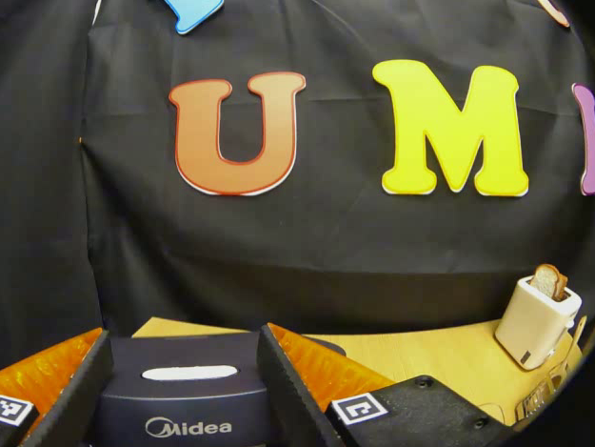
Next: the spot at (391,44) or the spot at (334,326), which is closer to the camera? spot at (391,44)
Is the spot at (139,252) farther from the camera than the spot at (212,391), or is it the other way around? spot at (139,252)
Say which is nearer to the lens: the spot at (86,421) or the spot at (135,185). spot at (86,421)
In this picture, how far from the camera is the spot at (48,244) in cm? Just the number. 55.4
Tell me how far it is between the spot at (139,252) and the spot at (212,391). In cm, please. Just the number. 66.7
